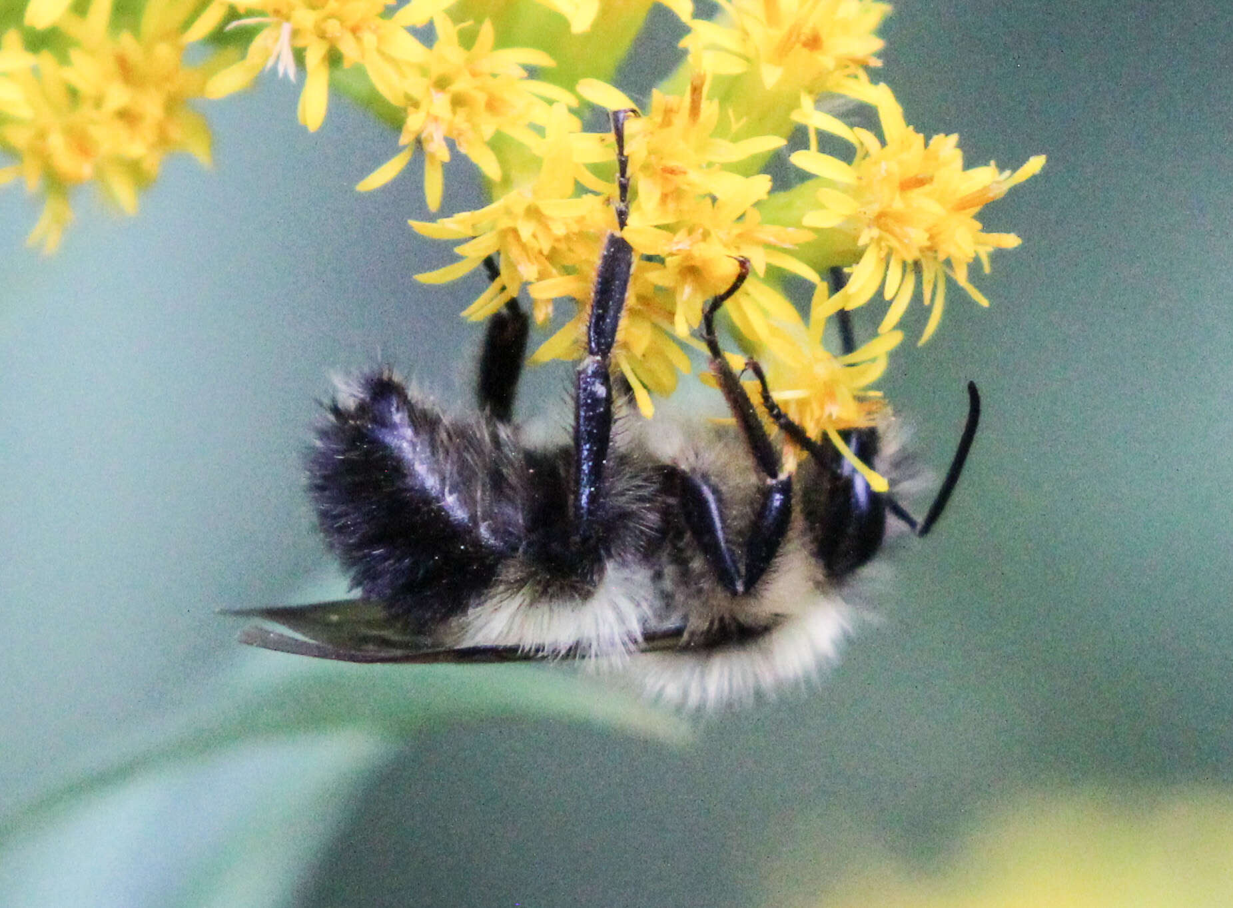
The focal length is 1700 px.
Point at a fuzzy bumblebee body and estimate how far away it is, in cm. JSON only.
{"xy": [592, 522], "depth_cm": 3.7}
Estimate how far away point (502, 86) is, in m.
0.034
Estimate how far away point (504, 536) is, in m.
0.038
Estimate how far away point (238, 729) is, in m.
0.038
